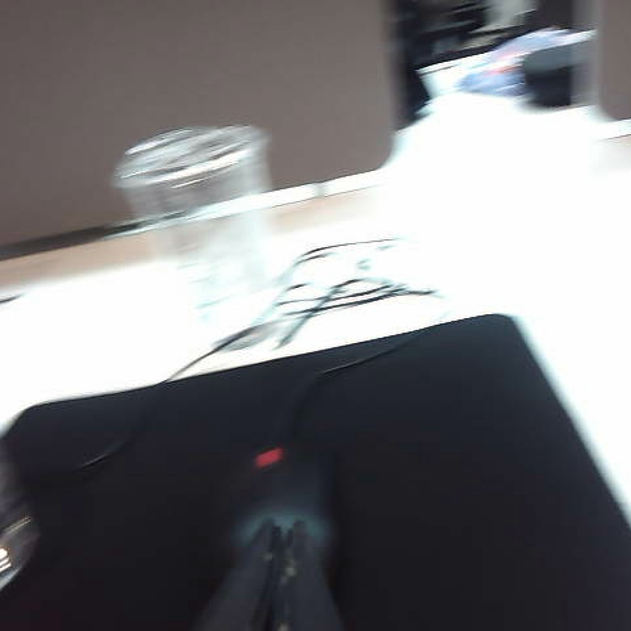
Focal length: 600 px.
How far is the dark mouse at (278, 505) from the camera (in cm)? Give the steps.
Physical size ≈ 4.9 cm
Opposite edges: (228, 505), (333, 505)
Apparent size = 333 − 228 = 105 px
Distance from the camera = focal length × physical size ÷ apparent size = 600 × 4.9 ÷ 105 = 28.0 cm
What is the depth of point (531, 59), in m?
0.883
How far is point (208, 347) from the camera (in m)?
0.456
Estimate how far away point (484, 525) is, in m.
0.268
